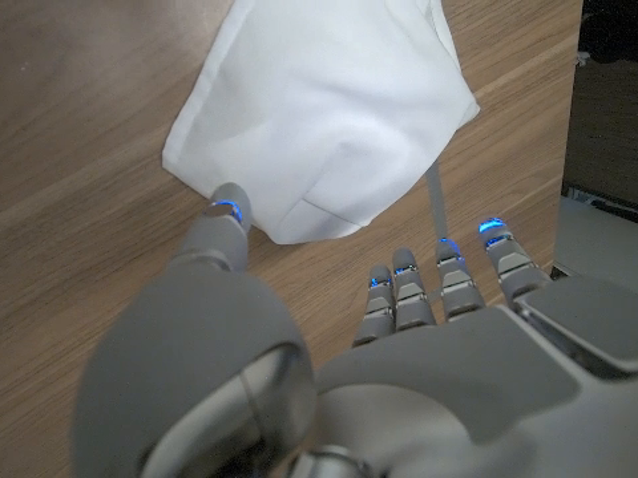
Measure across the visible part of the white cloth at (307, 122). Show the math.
Actual size ≈ 25.4 cm
Opposite edges: (176, 122), (464, 122)
Apparent size = 464 - 176 = 288 px
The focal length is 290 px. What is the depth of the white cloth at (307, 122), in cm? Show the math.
Depth = focal length * actual size / apparent size = 290 * 25.4 / 288 = 25.6 cm
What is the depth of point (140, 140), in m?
0.24
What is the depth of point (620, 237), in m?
1.48
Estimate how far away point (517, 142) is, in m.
0.39
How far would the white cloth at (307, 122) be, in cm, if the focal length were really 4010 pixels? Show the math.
Depth = focal length * actual size / apparent size = 4010 * 25.4 / 288 = 353.7 cm
